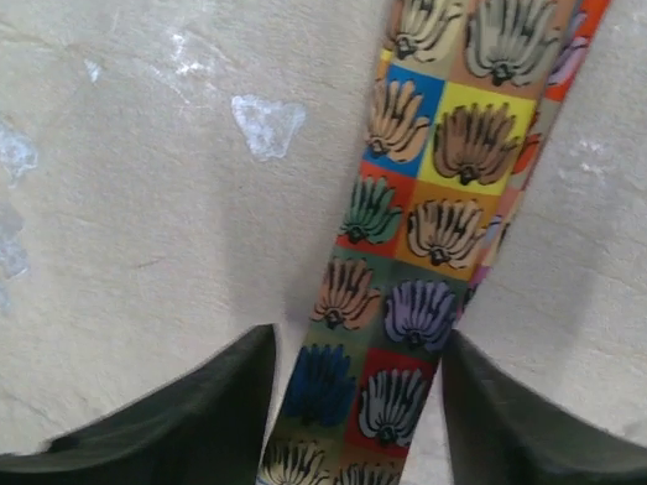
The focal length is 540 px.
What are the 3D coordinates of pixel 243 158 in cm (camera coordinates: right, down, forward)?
(-1.9, -2.1, 13.6)

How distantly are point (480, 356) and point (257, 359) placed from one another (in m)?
0.049

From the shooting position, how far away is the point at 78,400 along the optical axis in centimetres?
19.8

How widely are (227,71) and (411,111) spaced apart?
0.151 ft

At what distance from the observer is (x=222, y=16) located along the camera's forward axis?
119 millimetres

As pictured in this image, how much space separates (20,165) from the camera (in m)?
0.148

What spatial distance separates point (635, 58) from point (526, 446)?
87mm

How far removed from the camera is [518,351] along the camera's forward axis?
0.154m

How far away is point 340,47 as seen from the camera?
118mm

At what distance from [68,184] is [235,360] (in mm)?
72

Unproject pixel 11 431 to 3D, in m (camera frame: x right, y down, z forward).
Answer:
(-0.117, 0.071, 0.214)

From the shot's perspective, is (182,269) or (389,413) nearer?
(389,413)

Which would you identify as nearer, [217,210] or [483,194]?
[483,194]

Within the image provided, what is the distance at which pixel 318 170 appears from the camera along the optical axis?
135 millimetres

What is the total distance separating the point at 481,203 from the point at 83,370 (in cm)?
14.8

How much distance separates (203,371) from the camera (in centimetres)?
10.9

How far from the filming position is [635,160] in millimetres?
119

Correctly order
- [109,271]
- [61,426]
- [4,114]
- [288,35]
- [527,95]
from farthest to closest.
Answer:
[61,426] → [109,271] → [4,114] → [288,35] → [527,95]

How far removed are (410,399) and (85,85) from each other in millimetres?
107

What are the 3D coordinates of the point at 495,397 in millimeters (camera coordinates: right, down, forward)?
(30, 27, 90)

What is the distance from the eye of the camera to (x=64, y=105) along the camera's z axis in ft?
0.450

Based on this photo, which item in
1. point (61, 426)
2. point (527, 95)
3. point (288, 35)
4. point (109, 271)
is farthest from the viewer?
point (61, 426)
